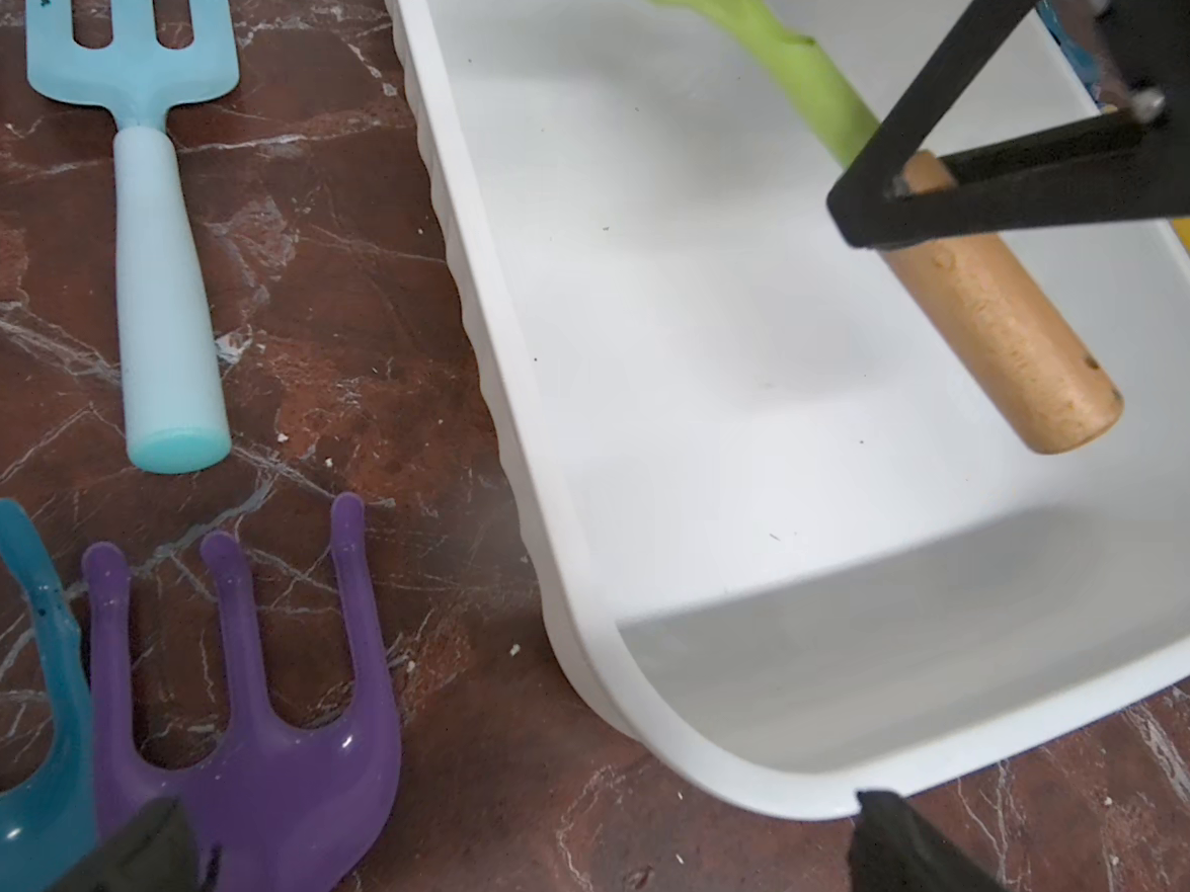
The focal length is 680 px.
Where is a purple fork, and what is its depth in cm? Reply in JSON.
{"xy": [286, 799], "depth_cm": 16.8}
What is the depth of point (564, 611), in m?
0.139
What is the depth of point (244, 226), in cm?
22.8
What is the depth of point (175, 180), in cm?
21.1
